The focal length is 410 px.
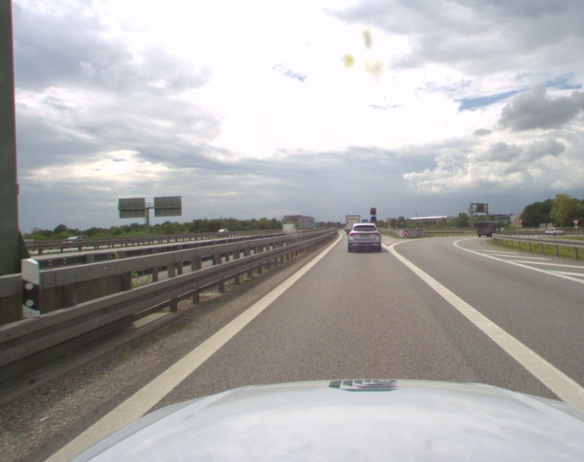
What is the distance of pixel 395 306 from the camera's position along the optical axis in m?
7.46

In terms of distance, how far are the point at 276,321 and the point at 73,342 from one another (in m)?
2.71

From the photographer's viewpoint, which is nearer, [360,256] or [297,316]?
[297,316]

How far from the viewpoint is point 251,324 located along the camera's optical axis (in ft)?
21.7

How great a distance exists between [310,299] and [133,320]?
11.1 ft

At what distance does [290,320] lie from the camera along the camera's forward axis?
679 centimetres

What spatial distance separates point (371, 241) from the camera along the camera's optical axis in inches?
841

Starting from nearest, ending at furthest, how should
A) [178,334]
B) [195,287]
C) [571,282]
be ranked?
[178,334], [195,287], [571,282]

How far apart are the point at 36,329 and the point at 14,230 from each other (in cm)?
167

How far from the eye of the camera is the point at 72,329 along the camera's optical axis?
4.79 metres

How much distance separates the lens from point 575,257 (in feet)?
52.2

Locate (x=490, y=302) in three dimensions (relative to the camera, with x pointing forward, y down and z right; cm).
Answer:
(732, 134, 376)

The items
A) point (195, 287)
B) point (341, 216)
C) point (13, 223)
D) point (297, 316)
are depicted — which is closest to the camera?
point (13, 223)

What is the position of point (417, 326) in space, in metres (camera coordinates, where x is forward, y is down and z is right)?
(5.91, 1.39, 1.89)

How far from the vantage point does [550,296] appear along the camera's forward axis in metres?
7.61

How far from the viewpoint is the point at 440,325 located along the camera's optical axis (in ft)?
19.4

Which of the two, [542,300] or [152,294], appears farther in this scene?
[542,300]

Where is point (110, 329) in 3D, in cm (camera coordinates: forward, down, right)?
(613, 132, -236)

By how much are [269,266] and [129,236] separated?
91.5ft

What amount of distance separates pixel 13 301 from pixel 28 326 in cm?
65

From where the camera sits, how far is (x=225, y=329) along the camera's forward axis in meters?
6.39

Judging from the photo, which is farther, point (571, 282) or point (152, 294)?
point (571, 282)

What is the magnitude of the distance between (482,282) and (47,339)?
29.4 feet
